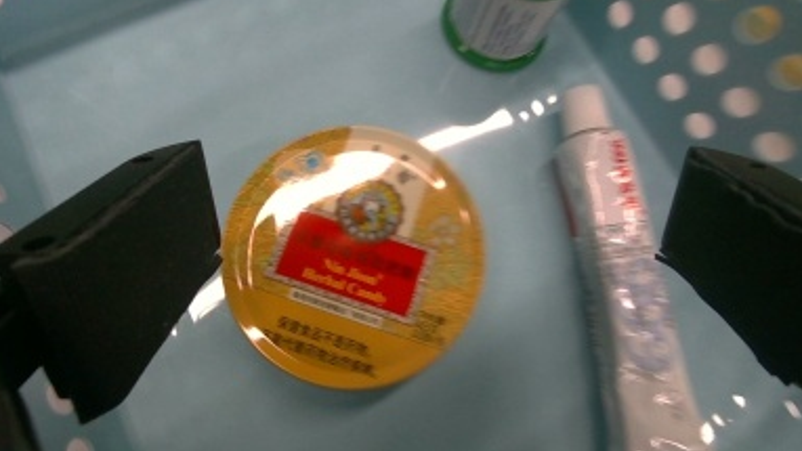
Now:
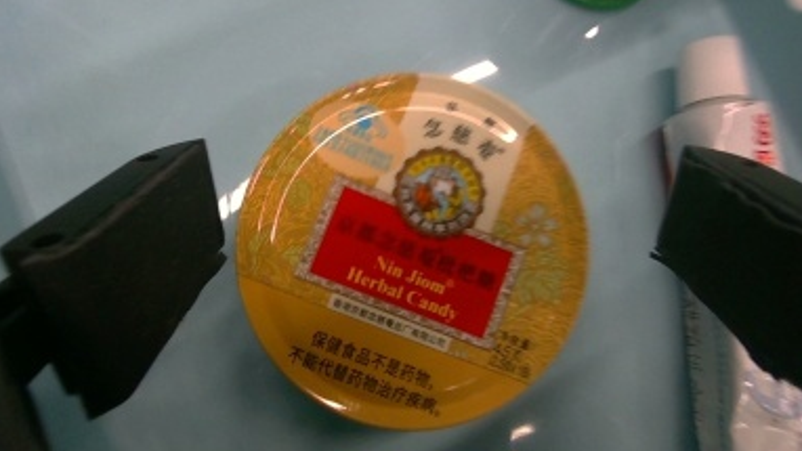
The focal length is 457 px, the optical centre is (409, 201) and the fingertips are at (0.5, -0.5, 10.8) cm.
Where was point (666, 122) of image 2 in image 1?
[556, 151]
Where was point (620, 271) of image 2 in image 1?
[535, 270]
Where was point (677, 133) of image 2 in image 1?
[562, 158]
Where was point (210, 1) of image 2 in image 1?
[203, 82]
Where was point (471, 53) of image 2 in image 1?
[403, 110]
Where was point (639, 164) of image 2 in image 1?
[540, 185]
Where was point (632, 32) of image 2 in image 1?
[529, 86]
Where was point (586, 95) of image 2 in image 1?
[495, 136]
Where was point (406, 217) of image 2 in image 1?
[345, 229]
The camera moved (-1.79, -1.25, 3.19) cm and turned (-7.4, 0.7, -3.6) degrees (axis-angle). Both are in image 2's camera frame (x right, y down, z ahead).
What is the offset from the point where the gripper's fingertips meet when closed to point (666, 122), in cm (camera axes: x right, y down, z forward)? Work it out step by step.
Same point in image 1: (556, 151)
Lens distortion: small
Corrected for the turn = (556, 151) rotated by (7.4, -0.7, 3.6) degrees = (558, 100)
Parallax in x = 558 - 666 = -108 px
Pixels from centre = 558 - 409 = 149 px
Depth = (focal length · move right - pixels from centre · move ahead) / parallax = (457 · (-1.79) - 149 · 3.19) / (-108) = (-818.03 - 475.31) / (-108) = -1293.34 / (-108) = 12.0 cm
Right of the camera = (x - centre x) · depth / focal length = (666 - 409) · 12.0 / 457 = 6.7 cm
Down from the camera = (y - centre y) · depth / focal length = (122 - 201) · 12.0 / 457 = -2.1 cm
Offset = (right, down, depth) - fingertips = (6.7, -2.1, 12.0) - (0.5, -0.5, 10.8) = (6.2, -1.6, 1.2) cm
Would closing now pinch that exact spot? no
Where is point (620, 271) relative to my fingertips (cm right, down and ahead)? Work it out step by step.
Same point in image 1: (535, 270)
Lens distortion: small
Corrected for the turn = (535, 270) rotated by (7.4, -0.7, 3.6) degrees = (525, 218)
Parallax in x = 525 - 620 = -95 px
Pixels from centre = 525 - 409 = 116 px
Depth = (focal length · move right - pixels from centre · move ahead) / parallax = (457 · (-1.79) - 116 · 3.19) / (-95) = (-818.03 - 370.04) / (-95) = -1188.07 / (-95) = 12.5 cm
Right of the camera = (x - centre x) · depth / focal length = (620 - 409) · 12.5 / 457 = 5.8 cm
Down from the camera = (y - centre y) · depth / focal length = (271 - 201) · 12.5 / 457 = 1.9 cm
Offset = (right, down, depth) - fingertips = (5.8, 1.9, 12.5) - (0.5, -0.5, 10.8) = (5.3, 2.4, 1.7) cm
Would closing now pinch that exact spot? no
